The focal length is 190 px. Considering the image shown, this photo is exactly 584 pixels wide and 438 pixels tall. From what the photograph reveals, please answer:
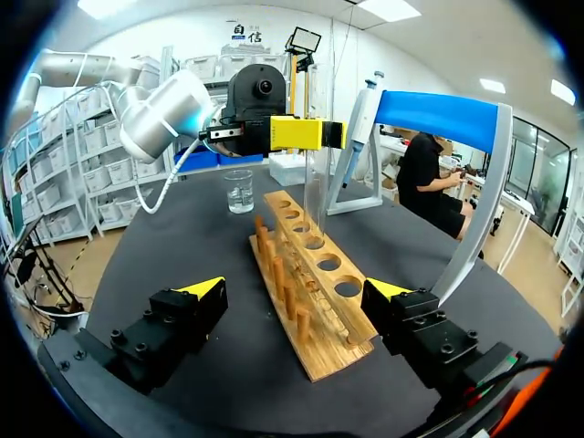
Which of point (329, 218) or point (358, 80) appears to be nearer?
point (329, 218)

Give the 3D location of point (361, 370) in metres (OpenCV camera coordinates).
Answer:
(0.065, 0.155, 0.135)

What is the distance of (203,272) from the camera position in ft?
0.83

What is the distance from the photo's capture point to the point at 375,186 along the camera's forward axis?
0.44m

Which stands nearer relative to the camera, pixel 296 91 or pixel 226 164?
pixel 226 164

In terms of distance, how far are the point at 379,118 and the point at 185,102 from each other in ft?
1.03

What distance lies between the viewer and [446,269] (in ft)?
0.56

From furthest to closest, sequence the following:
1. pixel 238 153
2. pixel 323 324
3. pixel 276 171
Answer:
pixel 276 171
pixel 238 153
pixel 323 324

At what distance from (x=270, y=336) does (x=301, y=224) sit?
13.2 centimetres

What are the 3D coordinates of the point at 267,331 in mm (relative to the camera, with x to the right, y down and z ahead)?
(-31, 130, 181)

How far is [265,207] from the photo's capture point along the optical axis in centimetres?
43.9

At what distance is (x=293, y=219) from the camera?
0.23 m

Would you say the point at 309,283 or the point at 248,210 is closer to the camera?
the point at 309,283

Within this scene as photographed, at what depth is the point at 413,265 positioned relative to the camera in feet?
0.88

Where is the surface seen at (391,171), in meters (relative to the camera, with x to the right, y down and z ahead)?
(1.439, -0.636, 2.621)

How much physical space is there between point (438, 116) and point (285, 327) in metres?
0.32

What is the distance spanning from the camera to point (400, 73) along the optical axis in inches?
95.15

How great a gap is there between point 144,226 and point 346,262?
43.8 centimetres

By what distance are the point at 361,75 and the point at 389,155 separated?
4.730 ft

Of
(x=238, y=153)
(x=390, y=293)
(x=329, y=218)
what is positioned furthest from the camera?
(x=329, y=218)

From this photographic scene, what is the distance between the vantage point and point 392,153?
291.9 centimetres

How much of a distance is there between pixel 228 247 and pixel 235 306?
12.1 cm

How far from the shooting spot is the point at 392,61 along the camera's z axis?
7.441 ft
